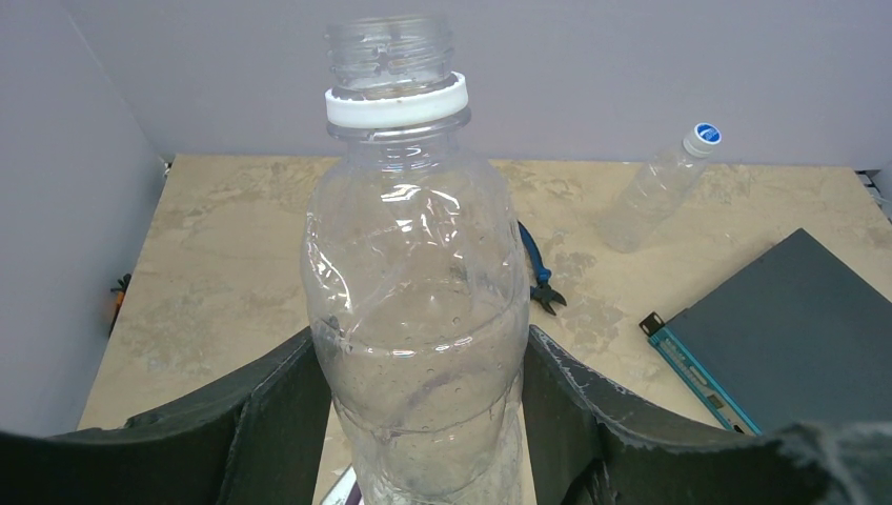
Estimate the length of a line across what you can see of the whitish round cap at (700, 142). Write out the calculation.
True size ~ 3.7 cm
Edge pixels: (690, 153), (716, 127)
Size in pixels = sqrt((716 - 690)**2 + (153 - 127)**2) = 37 px
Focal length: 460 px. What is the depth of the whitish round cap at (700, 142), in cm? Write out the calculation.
Depth = focal length * true size / size in pixels = 460 * 3.7 / 37 = 46.0 cm
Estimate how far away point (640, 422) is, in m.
0.07
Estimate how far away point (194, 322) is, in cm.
53.5
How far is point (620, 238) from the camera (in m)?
0.62
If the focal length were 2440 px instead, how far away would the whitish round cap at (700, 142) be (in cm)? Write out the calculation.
Depth = focal length * true size / size in pixels = 2440 * 3.7 / 37 = 244.0 cm
